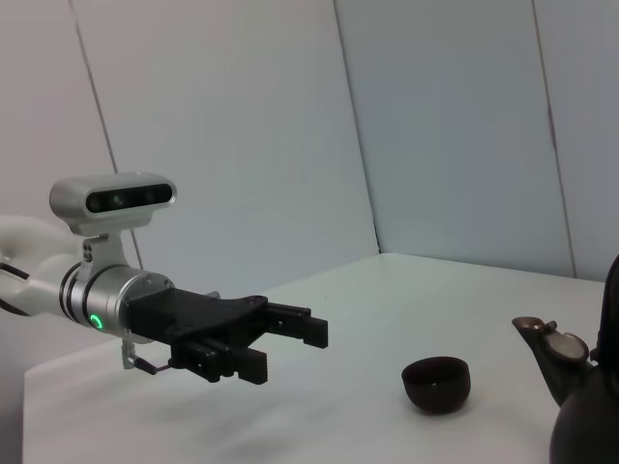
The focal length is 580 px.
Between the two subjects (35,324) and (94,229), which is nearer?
(94,229)

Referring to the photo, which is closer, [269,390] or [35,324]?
[269,390]

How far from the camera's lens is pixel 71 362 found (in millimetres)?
773

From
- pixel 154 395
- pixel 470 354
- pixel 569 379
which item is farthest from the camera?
pixel 154 395

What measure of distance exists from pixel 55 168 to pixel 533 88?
60.9cm

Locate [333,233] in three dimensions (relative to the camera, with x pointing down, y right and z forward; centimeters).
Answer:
(0.0, 2.9, 98.5)

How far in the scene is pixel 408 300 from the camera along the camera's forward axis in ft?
2.413

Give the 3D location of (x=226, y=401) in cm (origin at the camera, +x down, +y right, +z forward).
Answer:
(15.7, -8.3, 54.8)

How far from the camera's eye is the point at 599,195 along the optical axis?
0.642 m

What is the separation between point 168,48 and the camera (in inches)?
32.92

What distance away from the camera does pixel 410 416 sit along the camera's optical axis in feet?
1.483

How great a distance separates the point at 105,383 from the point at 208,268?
266 millimetres

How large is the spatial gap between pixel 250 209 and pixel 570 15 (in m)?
0.511

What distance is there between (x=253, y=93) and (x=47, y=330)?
0.447 m

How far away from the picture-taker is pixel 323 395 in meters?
0.518

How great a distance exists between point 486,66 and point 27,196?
0.608 metres

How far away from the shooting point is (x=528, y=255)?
2.468ft

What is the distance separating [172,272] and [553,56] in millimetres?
579

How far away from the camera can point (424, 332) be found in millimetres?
620

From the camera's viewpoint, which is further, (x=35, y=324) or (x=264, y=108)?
(x=264, y=108)

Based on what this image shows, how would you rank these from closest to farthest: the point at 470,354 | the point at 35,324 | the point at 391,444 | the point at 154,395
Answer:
the point at 391,444
the point at 470,354
the point at 154,395
the point at 35,324

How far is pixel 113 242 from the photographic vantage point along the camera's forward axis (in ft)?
1.522

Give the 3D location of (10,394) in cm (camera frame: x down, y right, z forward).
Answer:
(21.2, -40.0, 77.3)
